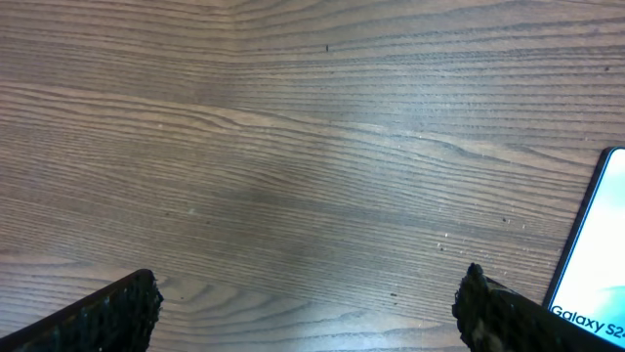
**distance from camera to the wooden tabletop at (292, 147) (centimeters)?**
28.2cm

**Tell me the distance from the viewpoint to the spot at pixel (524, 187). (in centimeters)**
26.8cm

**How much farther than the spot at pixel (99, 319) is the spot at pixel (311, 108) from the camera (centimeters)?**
20.9cm

